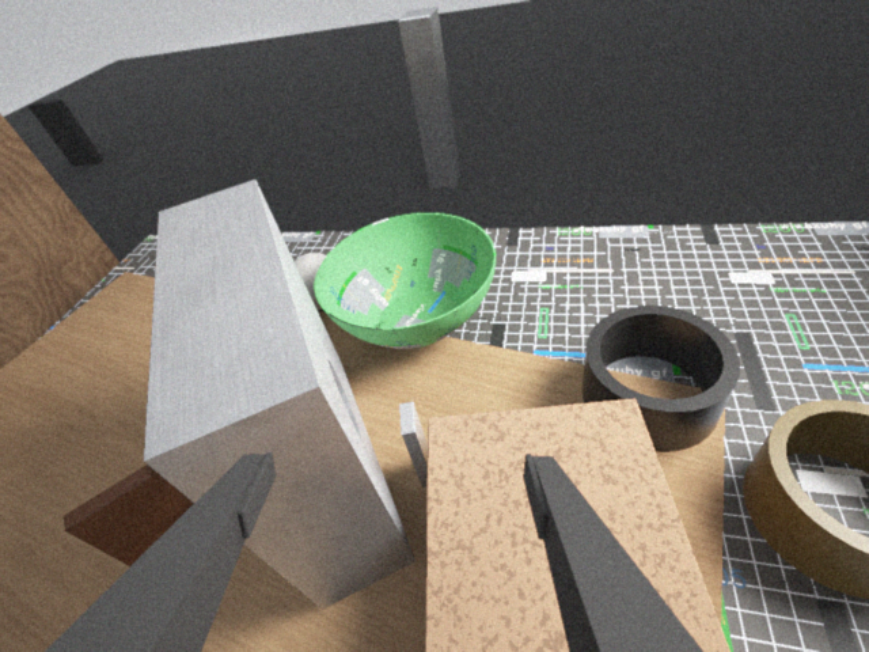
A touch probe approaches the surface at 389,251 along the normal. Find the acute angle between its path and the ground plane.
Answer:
31°.
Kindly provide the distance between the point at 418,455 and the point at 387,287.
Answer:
8.4 inches.
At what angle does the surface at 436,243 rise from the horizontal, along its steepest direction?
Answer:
60°.
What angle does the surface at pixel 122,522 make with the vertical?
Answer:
0°.
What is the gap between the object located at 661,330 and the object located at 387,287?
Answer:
3.4 inches.
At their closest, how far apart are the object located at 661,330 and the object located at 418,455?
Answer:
4.8 inches.
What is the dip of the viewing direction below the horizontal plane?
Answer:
44°.
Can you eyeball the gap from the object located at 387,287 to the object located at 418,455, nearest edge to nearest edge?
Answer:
2.7 inches.
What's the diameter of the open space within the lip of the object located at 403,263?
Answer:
6.1 inches.
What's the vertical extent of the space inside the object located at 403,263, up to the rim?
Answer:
2.5 inches.
